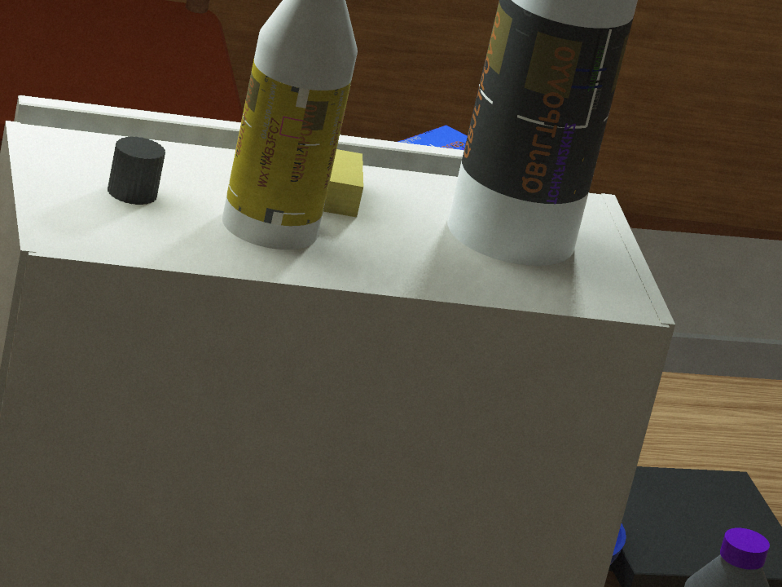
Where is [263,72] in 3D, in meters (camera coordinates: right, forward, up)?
(-0.070, 1.843, 0.121)

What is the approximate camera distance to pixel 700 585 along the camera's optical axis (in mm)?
2186

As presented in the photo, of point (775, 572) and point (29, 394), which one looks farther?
point (775, 572)

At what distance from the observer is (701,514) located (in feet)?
8.055

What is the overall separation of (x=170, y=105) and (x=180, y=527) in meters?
2.006

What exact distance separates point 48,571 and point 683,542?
25.52 inches

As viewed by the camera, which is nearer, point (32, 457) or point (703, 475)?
point (32, 457)

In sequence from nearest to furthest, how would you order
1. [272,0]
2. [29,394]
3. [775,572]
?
[29,394] → [775,572] → [272,0]

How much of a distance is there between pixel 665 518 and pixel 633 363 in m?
0.557

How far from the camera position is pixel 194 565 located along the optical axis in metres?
1.920

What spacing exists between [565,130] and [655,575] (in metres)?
0.564

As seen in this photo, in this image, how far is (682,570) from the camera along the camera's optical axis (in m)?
2.377

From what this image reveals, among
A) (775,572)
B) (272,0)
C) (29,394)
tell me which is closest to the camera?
(29,394)

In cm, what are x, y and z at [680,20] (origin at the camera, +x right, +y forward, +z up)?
(42.2, 487.9, 39.7)

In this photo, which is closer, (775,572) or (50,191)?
(50,191)

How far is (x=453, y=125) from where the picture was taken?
16.096ft

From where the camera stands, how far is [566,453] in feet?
6.306

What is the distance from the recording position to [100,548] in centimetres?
190.5

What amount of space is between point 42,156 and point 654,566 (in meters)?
0.652

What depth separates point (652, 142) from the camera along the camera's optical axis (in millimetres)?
4966

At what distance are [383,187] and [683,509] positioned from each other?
0.567m

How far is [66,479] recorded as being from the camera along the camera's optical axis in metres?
1.880

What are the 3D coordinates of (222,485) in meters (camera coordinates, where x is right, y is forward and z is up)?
(-0.095, 1.897, -0.109)
